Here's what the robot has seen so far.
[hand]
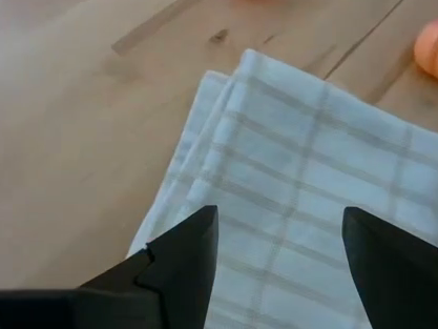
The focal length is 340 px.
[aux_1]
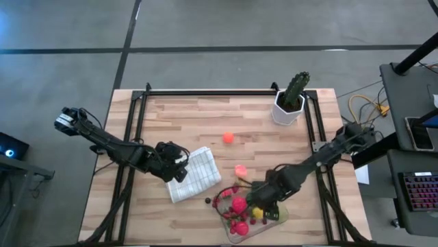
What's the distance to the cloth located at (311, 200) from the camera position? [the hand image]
20.6 centimeters
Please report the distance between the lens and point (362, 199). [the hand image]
20.7 centimeters
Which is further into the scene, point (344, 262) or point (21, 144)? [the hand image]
point (21, 144)
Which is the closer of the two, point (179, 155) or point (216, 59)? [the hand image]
point (179, 155)
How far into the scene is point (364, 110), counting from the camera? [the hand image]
21.8 centimeters
